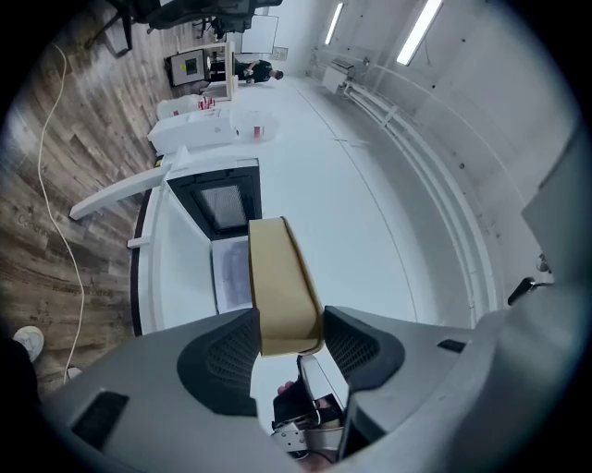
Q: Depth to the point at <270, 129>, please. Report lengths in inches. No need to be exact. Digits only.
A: 51
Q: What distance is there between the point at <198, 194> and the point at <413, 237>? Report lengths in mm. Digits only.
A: 1841
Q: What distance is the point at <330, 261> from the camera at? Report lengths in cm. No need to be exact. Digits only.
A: 99
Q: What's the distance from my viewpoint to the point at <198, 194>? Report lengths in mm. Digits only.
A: 345
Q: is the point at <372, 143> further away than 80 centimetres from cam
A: Yes.
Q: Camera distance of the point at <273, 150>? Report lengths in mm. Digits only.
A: 1337
